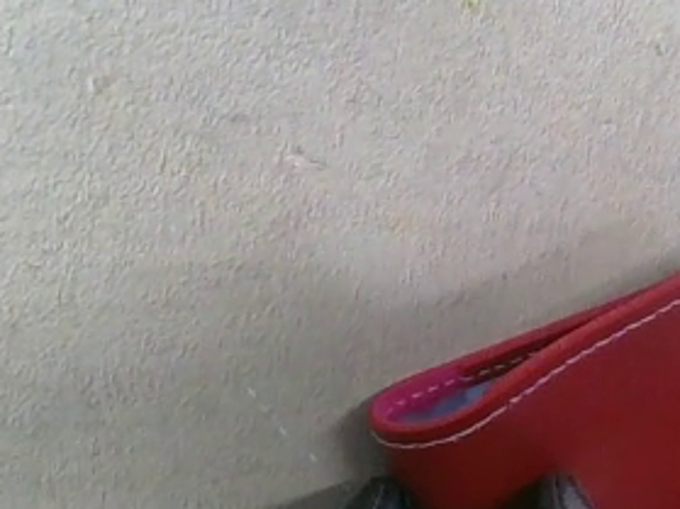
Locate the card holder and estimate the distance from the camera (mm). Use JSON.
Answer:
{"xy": [632, 415], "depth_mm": 143}

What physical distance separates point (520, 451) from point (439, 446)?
1.3 centimetres

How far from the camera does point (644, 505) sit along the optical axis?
0.147 m

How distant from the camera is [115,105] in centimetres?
12.6

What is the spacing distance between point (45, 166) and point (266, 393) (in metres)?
0.042

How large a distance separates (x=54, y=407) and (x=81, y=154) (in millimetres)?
33

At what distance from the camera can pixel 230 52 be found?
12.9 centimetres

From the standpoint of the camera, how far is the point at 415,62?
0.138 m

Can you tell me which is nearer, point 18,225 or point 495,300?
point 18,225

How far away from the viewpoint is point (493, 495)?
0.136 metres

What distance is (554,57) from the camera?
146 millimetres

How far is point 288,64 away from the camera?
0.132m

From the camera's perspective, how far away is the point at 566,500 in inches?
4.87

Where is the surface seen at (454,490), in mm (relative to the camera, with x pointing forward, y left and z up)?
(134, -16, -34)

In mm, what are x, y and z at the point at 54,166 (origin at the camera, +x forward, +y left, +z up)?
(125, 34, 10)

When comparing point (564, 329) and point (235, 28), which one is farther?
point (564, 329)

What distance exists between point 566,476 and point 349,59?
0.068 m
